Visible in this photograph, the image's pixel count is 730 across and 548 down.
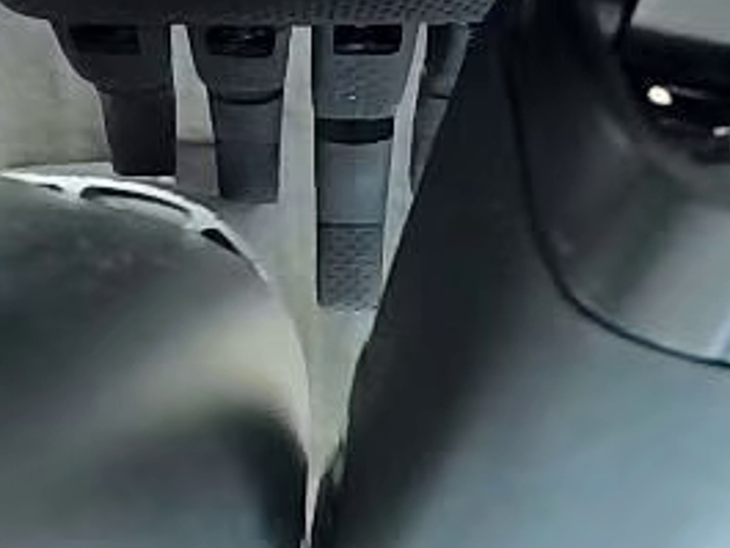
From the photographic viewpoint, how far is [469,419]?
7.4 cm

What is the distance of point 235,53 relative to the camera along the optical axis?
132 millimetres

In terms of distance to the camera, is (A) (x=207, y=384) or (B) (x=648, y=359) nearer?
(B) (x=648, y=359)

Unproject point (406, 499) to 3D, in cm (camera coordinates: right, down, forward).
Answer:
(0.4, 2.2, 8.6)

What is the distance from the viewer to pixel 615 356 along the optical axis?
0.209 feet

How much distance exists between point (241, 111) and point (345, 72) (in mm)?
30

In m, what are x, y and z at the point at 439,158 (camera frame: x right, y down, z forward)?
(0.007, -0.010, 0.073)

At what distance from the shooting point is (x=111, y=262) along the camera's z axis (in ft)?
0.330

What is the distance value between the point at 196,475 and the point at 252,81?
77mm

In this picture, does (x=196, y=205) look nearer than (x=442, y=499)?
No

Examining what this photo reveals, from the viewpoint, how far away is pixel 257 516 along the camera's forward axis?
9.6 centimetres

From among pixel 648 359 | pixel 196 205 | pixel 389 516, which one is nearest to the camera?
pixel 648 359

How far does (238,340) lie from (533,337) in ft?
0.162

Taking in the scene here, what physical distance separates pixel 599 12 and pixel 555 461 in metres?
0.036

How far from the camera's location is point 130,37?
4.62 inches

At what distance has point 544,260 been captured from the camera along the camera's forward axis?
0.063 metres

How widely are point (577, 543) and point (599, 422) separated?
1.6 centimetres

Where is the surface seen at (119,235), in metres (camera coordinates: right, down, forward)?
(-0.032, -0.005, 0.107)

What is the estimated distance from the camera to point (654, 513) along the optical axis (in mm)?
75

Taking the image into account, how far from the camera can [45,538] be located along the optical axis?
0.072 meters

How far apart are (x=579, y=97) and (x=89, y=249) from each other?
0.212ft

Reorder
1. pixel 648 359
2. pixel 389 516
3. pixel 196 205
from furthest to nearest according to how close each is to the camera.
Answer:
1. pixel 196 205
2. pixel 389 516
3. pixel 648 359
